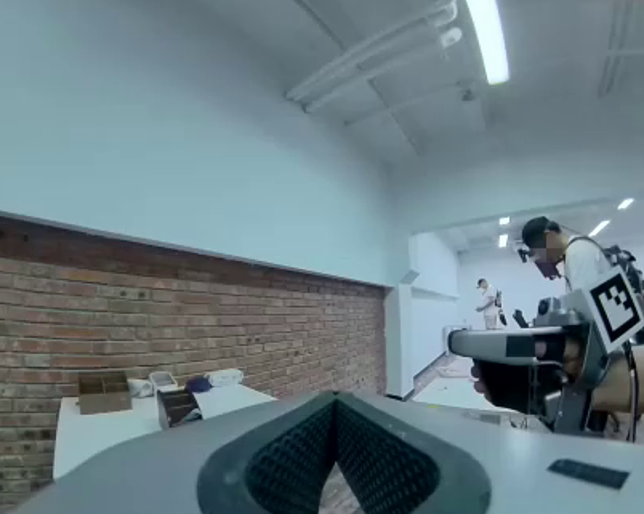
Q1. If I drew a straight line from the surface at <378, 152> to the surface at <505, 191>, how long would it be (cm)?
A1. 155.6cm

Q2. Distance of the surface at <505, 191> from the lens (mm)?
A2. 2108mm

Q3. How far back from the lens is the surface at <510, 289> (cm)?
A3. 451.2cm

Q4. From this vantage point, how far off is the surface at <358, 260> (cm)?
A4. 218.2cm

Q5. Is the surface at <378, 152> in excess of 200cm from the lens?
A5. yes

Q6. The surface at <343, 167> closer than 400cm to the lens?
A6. yes

